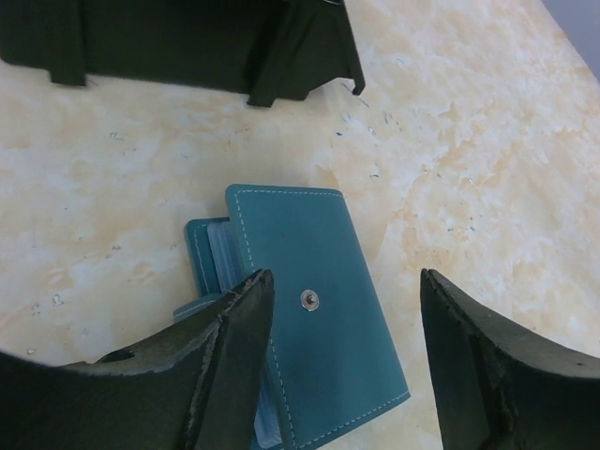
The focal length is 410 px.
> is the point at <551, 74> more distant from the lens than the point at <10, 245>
Yes.
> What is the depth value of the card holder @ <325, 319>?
0.16 meters.
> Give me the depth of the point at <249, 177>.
0.22 meters.
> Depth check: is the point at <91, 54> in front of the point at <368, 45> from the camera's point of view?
Yes.
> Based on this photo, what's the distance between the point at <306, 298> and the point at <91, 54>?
0.15 meters.
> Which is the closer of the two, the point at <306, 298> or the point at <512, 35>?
The point at <306, 298>.
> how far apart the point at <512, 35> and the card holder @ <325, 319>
0.40 meters.
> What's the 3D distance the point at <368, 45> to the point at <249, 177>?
0.16 meters.
